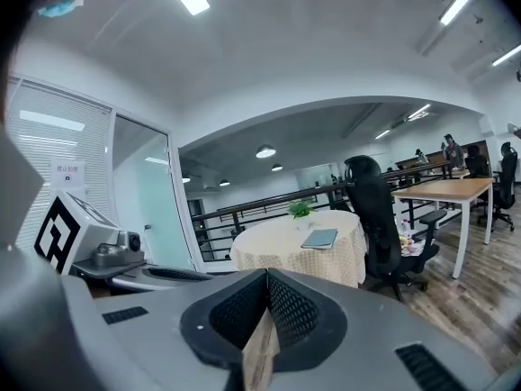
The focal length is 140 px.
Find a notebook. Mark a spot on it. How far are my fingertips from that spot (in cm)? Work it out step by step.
Where the fingertips would meet: at (259, 266), depth ~ 10.7 cm
Notebook: at (321, 239), depth ~ 64.6 cm
Ahead = object depth - fingertip depth = 64.6 - 10.7 = 53.9 cm
Right of the fingertips ~ 28.0 cm
Down from the fingertips ~ 13.4 cm
Straight-line distance = sqrt(ahead**2 + right**2 + down**2) = sqrt(53.9**2 + 28.0**2 + 13.4**2) = 62.2 cm
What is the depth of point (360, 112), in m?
3.321
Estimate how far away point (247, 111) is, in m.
1.690
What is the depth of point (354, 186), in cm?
78.1
